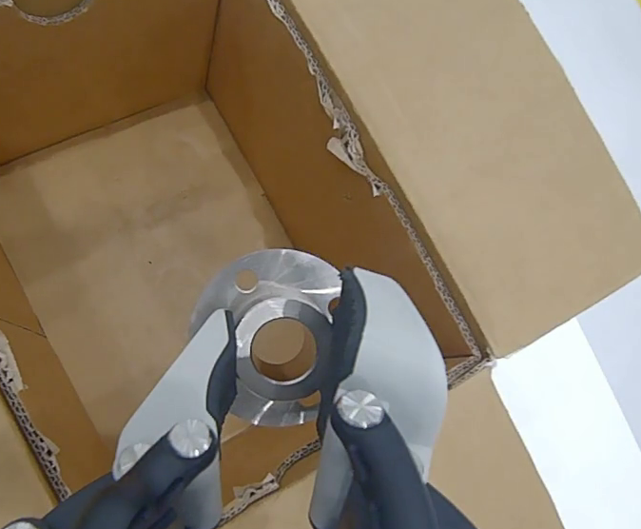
[request] Give the depth of the surface at (126, 267) relative to the camera. Round it. Answer in a sentence.
[reply] It's roughly 14 in from the lens.
[request] Is the surface at (565, 335) located more distant from the camera compared to the surface at (369, 34)? Write 1 for yes and 0 for no.
[reply] 1
[request] Tell me how far into the scene the surface at (469, 29) sits, measured from the camera. Round it. Answer in a sentence.
[reply] It's 11 in away.
